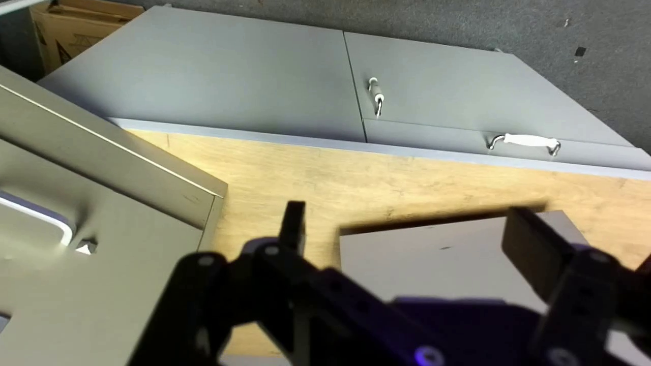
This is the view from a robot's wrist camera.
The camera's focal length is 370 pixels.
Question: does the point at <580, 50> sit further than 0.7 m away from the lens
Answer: yes

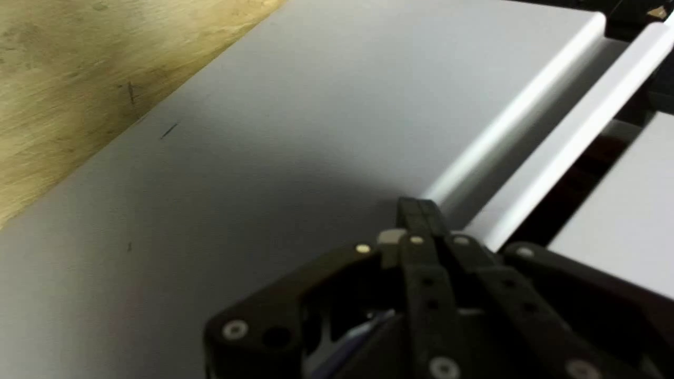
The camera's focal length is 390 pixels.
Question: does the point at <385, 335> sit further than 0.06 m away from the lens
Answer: yes

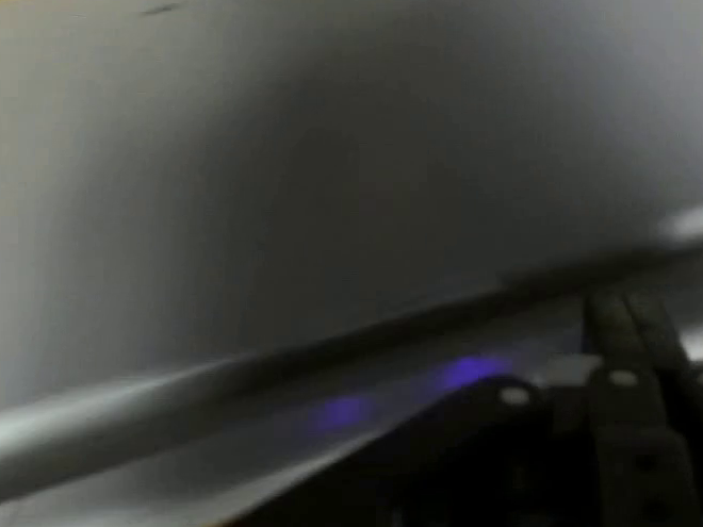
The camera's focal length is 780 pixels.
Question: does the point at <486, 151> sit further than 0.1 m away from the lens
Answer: yes

